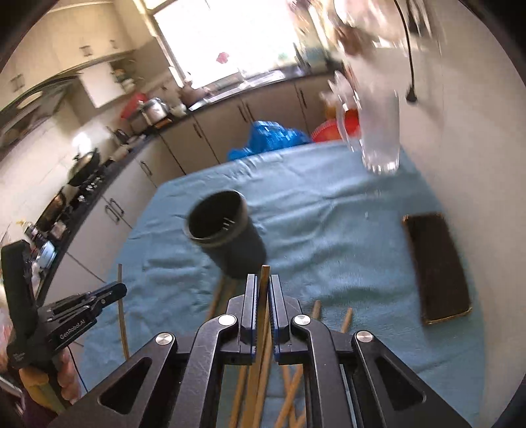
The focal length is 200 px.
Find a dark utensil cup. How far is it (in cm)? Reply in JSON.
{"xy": [240, 249], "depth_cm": 23.9}
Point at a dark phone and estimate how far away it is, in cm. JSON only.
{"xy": [431, 229], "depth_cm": 20.9}
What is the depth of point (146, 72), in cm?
133.3
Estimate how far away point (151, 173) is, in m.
1.290
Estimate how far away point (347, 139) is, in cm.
34.9
